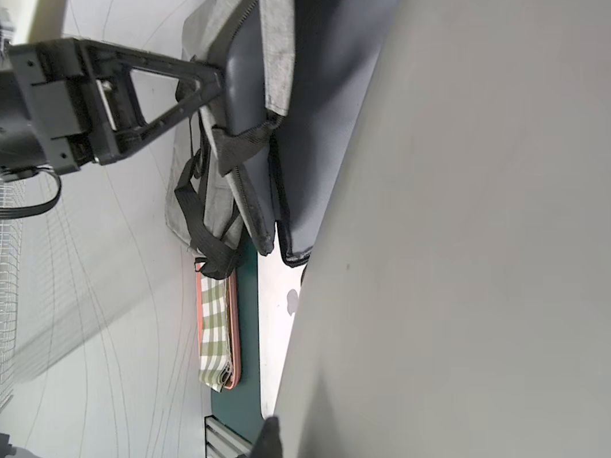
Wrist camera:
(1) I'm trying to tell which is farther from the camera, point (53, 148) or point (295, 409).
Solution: Point (53, 148).
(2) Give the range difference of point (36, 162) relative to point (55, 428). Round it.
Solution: Approximately -45 cm.
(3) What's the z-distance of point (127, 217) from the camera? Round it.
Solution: Approximately 77 cm.
